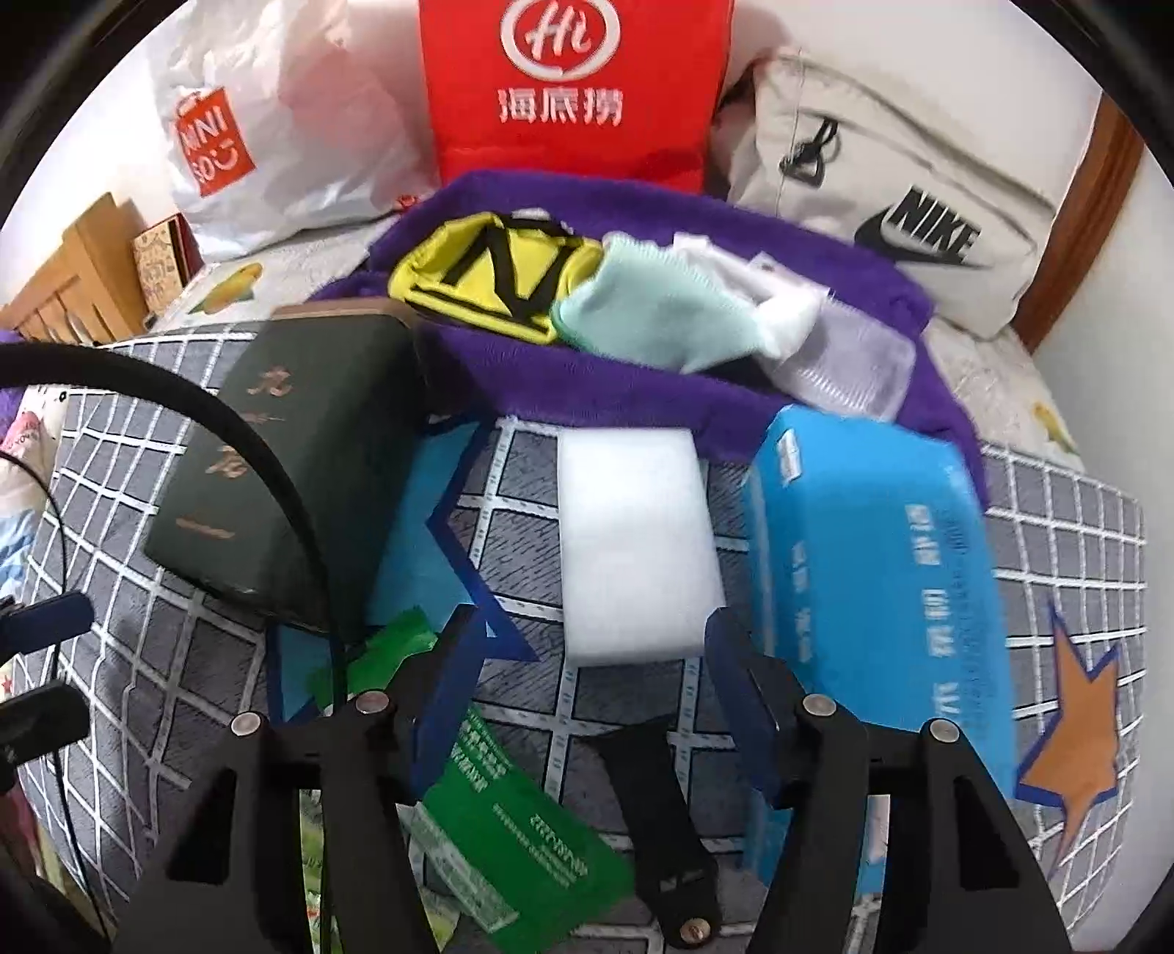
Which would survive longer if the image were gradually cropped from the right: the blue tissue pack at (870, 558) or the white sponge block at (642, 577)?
the white sponge block
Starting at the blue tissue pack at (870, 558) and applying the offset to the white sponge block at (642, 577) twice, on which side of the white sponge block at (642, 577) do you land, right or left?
left
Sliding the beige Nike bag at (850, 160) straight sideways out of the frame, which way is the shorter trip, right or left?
right
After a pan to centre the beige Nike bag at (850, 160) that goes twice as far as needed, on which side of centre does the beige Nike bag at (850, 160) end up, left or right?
left
